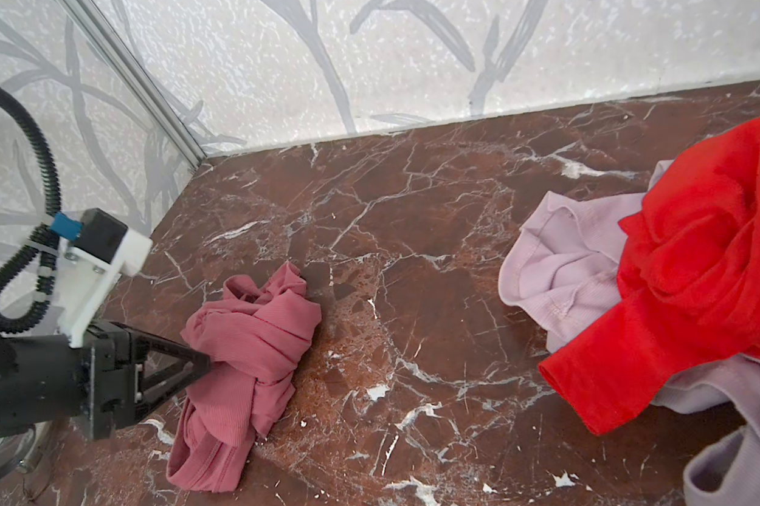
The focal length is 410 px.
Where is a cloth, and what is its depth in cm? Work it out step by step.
Pixel: (256, 344)
Opposite edges: (190, 490), (268, 280)
Size in the image = √((268 − 190)² + (490 − 280)²) = 224 px
Real size ≈ 22.8 cm
Distance from the camera = focal length × real size ÷ size in the image = 410 × 22.8 ÷ 224 = 41.7 cm
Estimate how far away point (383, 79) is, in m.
0.59
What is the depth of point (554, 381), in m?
0.27
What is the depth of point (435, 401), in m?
0.35
